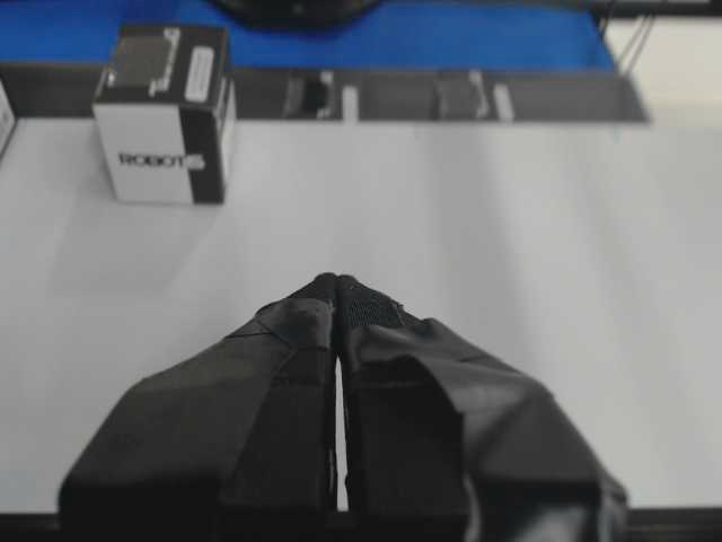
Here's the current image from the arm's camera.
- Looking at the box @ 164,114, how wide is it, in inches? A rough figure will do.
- 2 inches.
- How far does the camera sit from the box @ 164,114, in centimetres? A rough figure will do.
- 28 centimetres.
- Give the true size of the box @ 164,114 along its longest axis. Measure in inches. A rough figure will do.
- 3 inches.
